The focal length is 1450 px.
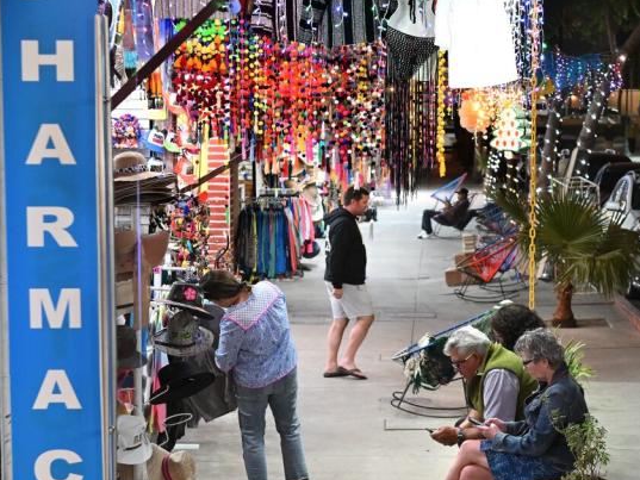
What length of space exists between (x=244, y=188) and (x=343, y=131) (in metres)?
6.90

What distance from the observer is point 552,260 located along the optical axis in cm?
1671

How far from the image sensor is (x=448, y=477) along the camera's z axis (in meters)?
8.86

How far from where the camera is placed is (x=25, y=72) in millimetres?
4818

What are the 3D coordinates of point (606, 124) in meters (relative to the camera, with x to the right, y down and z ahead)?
(12.70, -5.14, 64.02)

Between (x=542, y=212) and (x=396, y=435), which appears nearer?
(x=396, y=435)

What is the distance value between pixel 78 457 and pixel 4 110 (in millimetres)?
1192

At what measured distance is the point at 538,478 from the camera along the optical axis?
28.0ft

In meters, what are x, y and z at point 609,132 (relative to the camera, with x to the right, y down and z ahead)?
(14.11, -5.24, 70.21)

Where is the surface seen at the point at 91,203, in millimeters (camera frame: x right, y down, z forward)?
(-753, -121, 4837)

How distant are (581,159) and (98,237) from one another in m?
27.2

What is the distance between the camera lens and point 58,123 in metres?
4.82

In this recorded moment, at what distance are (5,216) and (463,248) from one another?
68.9ft

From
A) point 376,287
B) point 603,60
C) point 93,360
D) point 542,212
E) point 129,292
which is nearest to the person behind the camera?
point 93,360

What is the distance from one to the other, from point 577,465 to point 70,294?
3.92 meters

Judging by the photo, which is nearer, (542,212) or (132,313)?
(132,313)

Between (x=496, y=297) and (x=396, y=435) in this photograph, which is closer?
(x=396, y=435)

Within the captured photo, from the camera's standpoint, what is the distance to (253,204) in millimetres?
19793

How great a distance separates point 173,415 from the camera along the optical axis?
876 cm

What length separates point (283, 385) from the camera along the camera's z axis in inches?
360

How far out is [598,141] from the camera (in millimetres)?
62217

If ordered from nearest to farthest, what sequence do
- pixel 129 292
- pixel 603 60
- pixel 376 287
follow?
pixel 129 292 → pixel 376 287 → pixel 603 60

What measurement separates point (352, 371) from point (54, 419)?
29.4ft
